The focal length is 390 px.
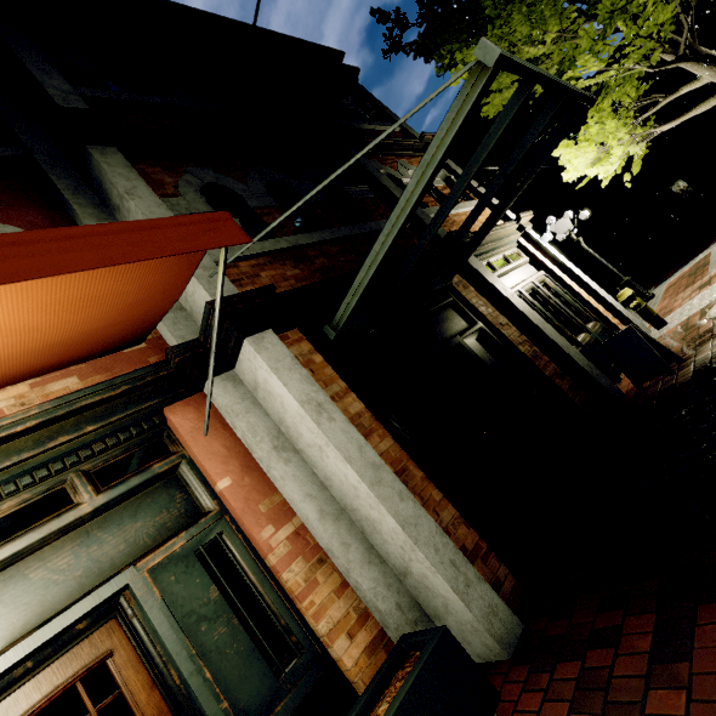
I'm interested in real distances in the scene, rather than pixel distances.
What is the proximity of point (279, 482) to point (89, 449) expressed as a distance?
147 centimetres

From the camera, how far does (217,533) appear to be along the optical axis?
304 cm

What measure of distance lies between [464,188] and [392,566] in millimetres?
3249

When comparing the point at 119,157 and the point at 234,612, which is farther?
the point at 119,157

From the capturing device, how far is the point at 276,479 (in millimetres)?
3250

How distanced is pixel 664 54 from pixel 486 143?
5982mm

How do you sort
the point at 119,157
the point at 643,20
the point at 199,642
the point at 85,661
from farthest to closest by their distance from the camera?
the point at 643,20 → the point at 119,157 → the point at 85,661 → the point at 199,642

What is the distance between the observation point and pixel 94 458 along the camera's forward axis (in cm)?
295

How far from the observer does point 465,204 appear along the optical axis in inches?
307

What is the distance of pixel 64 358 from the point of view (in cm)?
287

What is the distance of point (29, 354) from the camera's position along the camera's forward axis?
2.44 meters

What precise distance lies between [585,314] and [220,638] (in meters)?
7.87

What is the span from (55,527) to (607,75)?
876 centimetres

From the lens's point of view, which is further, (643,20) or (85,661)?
(643,20)

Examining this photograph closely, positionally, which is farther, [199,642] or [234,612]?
[234,612]

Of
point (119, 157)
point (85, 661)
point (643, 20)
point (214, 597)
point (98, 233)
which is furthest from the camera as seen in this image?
point (643, 20)

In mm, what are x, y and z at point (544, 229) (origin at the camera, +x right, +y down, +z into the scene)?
(12963, -8872, 27563)

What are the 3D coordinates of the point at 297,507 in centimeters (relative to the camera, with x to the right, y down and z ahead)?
(-50, 124, 317)

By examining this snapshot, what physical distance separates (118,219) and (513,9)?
6716 mm

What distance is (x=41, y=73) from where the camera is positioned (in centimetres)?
433

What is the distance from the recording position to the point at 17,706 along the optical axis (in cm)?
274

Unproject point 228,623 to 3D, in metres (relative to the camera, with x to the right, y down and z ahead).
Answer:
(-0.93, 1.90, 2.71)

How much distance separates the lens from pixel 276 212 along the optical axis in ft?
16.7
